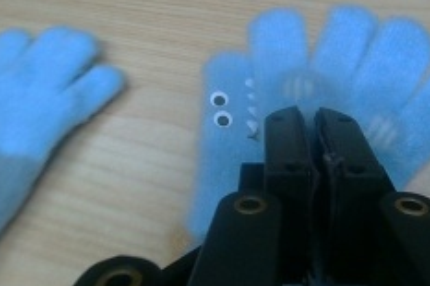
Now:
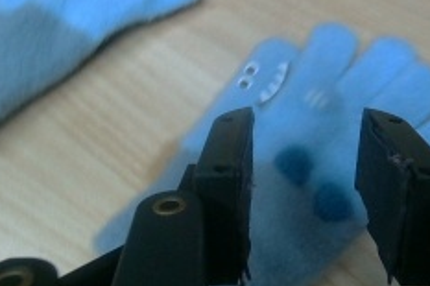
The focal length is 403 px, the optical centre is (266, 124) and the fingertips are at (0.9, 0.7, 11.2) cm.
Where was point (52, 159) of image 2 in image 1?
out of view
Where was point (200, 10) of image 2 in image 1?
[128, 94]
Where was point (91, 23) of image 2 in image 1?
[30, 144]
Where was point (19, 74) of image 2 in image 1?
out of view
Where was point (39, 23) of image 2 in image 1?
out of view
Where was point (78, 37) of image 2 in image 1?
[22, 163]
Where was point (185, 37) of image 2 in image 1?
[124, 124]
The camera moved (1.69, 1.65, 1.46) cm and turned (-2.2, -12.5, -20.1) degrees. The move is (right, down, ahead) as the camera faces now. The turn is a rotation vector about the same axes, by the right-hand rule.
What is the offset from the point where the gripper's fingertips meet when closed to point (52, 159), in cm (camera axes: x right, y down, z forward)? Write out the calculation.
Match in image 1: out of view, so can't triangulate
Depth: about 15.4 cm
Right of the camera = (x - centre x) * depth / focal length = (52 - 266) * 15.4 / 403 = -8.2 cm
Down from the camera = (y - centre y) * depth / focal length = (159 - 124) * 15.4 / 403 = 1.3 cm
Offset = (right, down, depth) - fingertips = (-8.2, 1.3, 15.4) - (0.9, 0.7, 11.2) = (-9.1, 0.6, 4.2) cm
Is that point where the fingertips would close? no
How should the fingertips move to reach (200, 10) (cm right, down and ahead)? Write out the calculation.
Match in image 1: (128, 94)
Lens distortion: small
With the camera's turn undone = (128, 94) rotated by (2.2, 12.5, 20.1) degrees = (239, 51)
Parallax in y = 51 - 10 = 41 px
Pixels from centre = 51 - 124 = -73 px
Depth = (focal length * move down - pixels from centre * move ahead) / parallax = (403 * 1.65 - (-73) * 1.46) / 41 = (664.95 - (-106.58)) / 41 = 771.53 / 41 = 18.8 cm
Right of the camera = (x - centre x) * depth / focal length = (200 - 266) * 18.8 / 403 = -3.1 cm
Down from the camera = (y - centre y) * depth / focal length = (10 - 124) * 18.8 / 403 = -5.3 cm
Offset = (right, down, depth) - fingertips = (-3.1, -5.3, 18.8) - (0.9, 0.7, 11.2) = (-4.0, -6.0, 7.6) cm
Is that point where the fingertips would close? no
